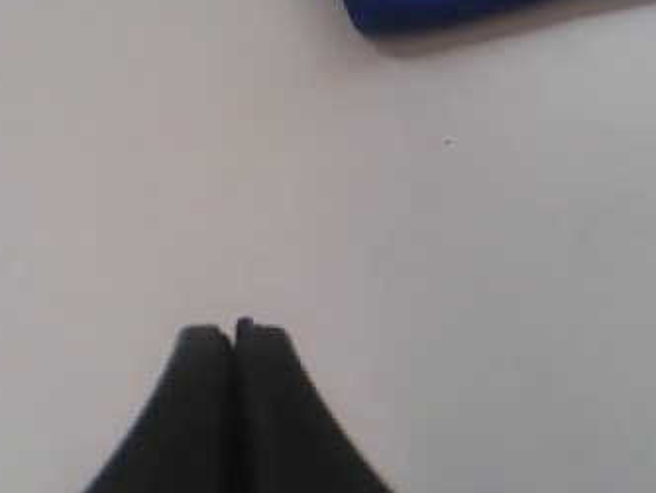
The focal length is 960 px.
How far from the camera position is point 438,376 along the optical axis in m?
0.326

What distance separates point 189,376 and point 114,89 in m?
0.273

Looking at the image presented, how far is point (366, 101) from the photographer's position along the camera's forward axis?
368mm

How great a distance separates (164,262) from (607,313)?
150mm

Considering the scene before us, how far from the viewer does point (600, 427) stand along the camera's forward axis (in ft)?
1.070

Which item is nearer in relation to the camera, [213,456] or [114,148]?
[213,456]

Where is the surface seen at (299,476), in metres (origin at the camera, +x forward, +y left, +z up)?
(0.085, 0.003, -0.019)

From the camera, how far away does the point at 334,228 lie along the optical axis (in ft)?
1.126

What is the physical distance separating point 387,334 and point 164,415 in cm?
23.9

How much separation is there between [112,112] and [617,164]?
0.612ft

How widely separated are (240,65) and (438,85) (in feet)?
0.252

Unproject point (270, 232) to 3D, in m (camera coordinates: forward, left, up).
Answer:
(0.339, 0.020, 0.005)

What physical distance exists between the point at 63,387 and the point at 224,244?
7.2 cm

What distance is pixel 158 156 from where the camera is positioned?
1.137ft

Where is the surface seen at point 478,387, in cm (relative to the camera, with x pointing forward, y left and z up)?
(32.6, -4.7, -4.5)

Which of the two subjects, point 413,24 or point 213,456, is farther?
point 413,24

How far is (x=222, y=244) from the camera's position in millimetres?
335

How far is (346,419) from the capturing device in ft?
1.037

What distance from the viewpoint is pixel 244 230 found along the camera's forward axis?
0.338 meters

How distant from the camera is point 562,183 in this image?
0.363 metres
